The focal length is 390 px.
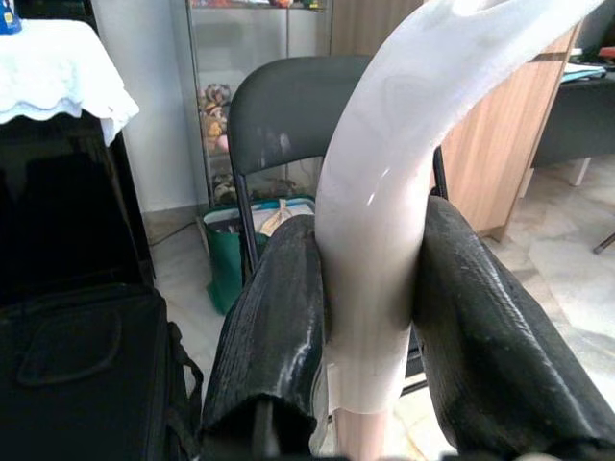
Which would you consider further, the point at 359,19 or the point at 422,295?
the point at 359,19

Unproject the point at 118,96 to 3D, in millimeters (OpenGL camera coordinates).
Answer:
(-324, 221, -659)

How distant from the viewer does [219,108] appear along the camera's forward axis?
122.4cm

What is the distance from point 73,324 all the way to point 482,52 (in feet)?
3.079

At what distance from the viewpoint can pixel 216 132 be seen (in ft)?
3.647

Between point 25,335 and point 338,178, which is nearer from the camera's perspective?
point 338,178

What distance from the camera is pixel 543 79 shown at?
45.79 inches

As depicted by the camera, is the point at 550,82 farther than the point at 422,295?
Yes

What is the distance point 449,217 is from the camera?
0.078 m

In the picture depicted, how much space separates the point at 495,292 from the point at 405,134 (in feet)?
0.092

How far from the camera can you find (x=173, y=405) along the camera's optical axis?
28.28 inches

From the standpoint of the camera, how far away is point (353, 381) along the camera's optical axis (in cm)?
9.7

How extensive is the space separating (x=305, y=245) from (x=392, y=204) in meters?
0.018

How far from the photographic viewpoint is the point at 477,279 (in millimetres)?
61

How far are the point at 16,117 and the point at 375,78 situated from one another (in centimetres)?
73.6

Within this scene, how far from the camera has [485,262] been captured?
0.212 feet

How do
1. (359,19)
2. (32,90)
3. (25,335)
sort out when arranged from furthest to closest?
(359,19), (25,335), (32,90)

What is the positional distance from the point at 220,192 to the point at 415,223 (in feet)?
4.154

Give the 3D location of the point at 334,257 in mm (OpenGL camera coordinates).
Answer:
(5, -6, -75)

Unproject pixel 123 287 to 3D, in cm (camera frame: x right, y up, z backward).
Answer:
(-42.7, -14.2, -89.0)

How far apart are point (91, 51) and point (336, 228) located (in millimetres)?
736

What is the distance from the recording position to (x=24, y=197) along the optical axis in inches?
32.44

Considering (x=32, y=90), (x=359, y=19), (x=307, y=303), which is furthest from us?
(x=359, y=19)
